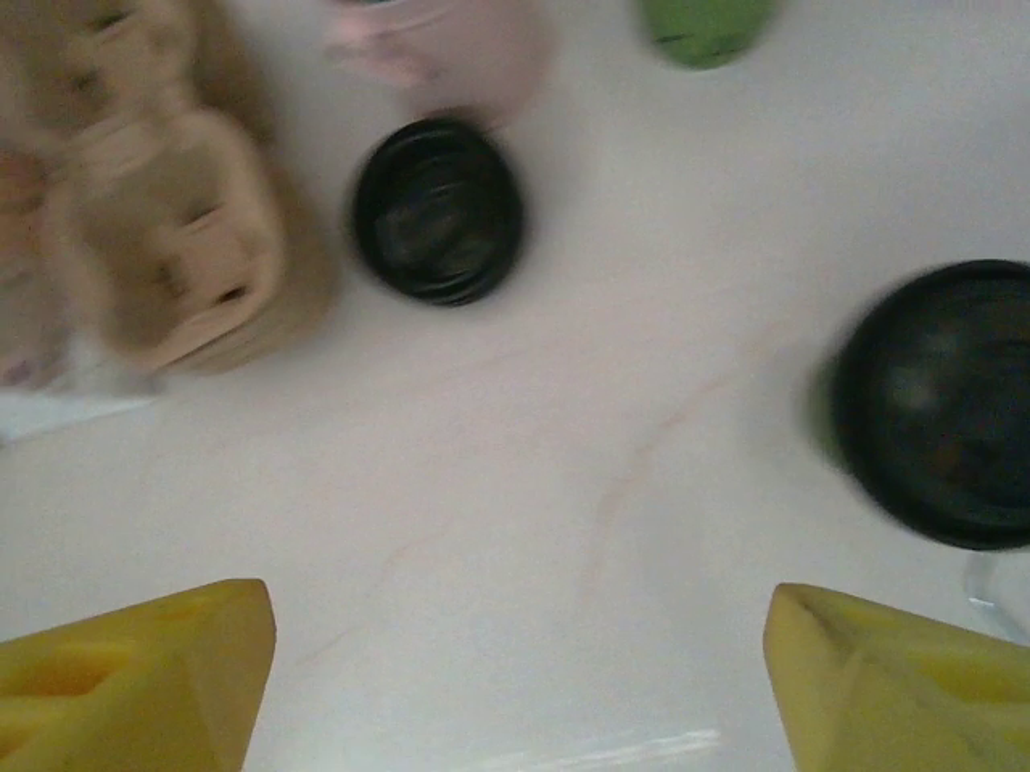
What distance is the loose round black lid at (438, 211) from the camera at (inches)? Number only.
12.7

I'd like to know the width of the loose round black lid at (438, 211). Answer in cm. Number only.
8.4

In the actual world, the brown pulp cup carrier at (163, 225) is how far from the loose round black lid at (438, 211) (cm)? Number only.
13.7

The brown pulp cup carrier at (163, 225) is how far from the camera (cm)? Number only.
31.3

